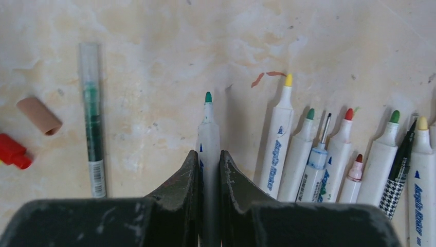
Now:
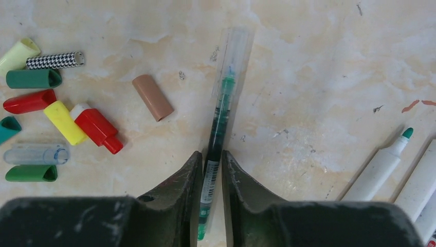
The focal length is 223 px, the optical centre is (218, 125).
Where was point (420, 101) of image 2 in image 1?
[265, 73]
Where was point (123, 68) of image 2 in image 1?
[14, 95]
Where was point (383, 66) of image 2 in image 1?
[223, 47]
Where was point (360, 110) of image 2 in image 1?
[213, 93]
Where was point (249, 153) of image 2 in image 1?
[131, 149]
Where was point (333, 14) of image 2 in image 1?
[166, 9]
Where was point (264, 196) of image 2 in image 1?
on the gripper
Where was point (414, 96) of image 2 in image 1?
[258, 70]
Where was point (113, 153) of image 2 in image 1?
[23, 168]
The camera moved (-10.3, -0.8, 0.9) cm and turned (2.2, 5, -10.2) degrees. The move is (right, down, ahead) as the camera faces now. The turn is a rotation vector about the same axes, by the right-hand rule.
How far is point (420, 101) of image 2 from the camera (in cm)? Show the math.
In image 1: (265, 73)
Lens distortion: small
Without the rotation = (265, 73) rotated by (-2.2, -5, 10.2) degrees = (252, 90)
Shift in x = 252 - 420 = -168 px
Pixels from centre = 252 - 218 = 34 px
Depth = (focal length * move right - pixels from centre * move ahead) / shift = (223 * (-10.3) - 34 * 0.9) / (-168) = (-2296.9 - 30.6) / (-168) = -2327.5 / (-168) = 13.9 cm
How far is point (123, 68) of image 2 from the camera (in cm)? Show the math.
In image 1: (14, 95)
Lens distortion: small
Without the rotation = (14, 95) rotated by (-2.2, -5, 10.2) degrees = (-14, 61)
Shift in x = -14 - 123 = -137 px
Pixels from centre = -14 - 218 = -232 px
Depth = (focal length * move right - pixels from centre * move ahead) / shift = (223 * (-10.3) - (-232) * 0.9) / (-137) = (-2296.9 - (-208.8)) / (-137) = -2088.1 / (-137) = 15.2 cm
